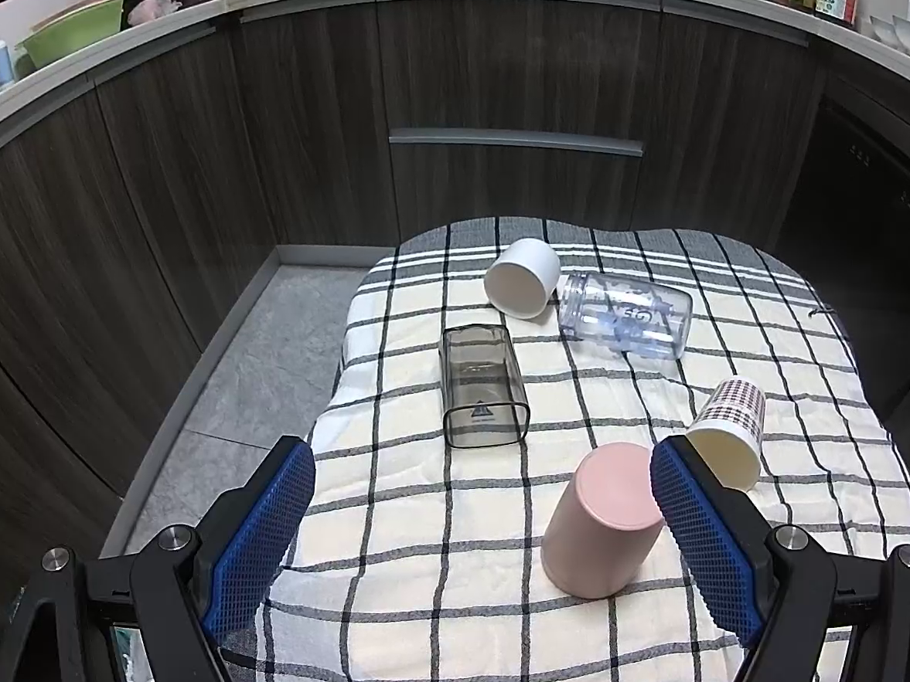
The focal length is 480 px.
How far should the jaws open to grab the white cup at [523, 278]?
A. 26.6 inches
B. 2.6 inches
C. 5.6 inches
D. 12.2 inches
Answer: B
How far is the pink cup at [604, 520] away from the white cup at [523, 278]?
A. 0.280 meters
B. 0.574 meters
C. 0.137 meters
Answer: A
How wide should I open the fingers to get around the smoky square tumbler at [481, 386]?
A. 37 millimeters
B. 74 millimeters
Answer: B
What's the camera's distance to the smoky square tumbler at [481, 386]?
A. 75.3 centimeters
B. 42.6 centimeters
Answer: B
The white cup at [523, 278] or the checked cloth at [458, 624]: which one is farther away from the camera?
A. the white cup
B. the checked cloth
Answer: A
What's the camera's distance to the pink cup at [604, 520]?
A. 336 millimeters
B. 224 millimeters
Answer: B
